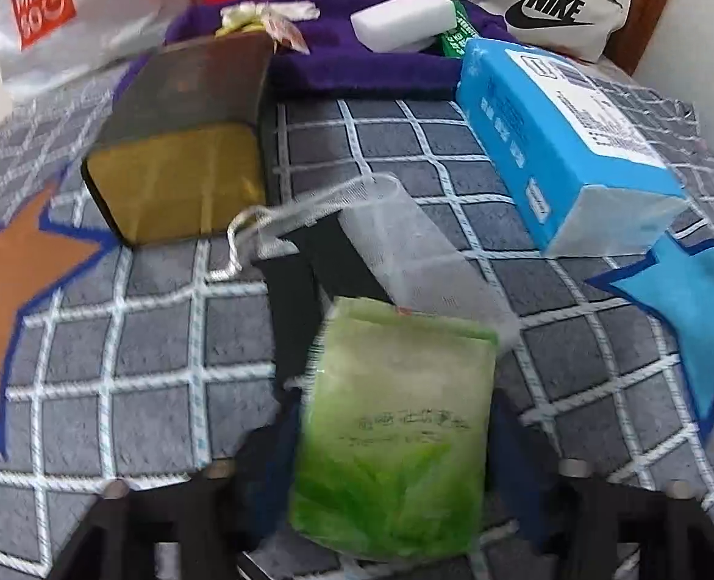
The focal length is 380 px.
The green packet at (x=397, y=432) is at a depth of 10 centimeters.
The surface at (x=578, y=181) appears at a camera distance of 13 centimeters.
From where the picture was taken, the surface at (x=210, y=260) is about 16 centimeters away.
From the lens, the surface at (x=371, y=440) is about 10 centimeters away.
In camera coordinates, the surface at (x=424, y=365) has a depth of 11 centimeters.
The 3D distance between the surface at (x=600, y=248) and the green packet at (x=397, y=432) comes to 15 centimeters.
